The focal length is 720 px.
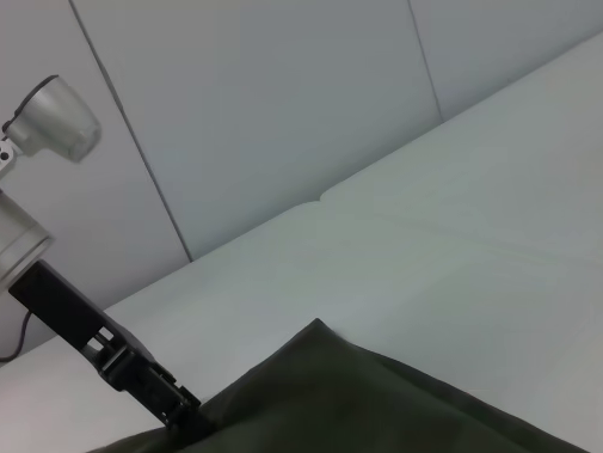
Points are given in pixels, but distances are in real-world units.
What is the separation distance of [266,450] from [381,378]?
0.084 meters

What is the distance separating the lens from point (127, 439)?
0.502 meters

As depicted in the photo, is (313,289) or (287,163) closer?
(313,289)

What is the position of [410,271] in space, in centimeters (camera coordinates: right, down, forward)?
(9.0, 3.7, 59.4)

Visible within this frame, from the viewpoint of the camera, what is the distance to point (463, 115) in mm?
934

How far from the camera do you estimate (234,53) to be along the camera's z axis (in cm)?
81.1

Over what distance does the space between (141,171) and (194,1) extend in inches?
7.49

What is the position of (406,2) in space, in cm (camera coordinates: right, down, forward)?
(13.1, -27.9, 90.3)

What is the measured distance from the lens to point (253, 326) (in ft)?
1.992

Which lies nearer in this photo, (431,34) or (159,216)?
(159,216)

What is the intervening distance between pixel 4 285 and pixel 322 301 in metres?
0.258

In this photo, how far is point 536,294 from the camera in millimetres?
494

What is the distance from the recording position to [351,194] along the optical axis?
0.817m

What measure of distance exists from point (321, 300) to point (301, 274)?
0.068 meters

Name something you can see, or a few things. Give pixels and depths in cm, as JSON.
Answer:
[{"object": "fabric", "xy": [389, 435], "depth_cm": 41.2}]

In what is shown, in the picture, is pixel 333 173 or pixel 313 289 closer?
pixel 313 289

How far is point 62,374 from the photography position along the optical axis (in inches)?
26.01

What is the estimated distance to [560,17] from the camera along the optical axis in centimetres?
101.9
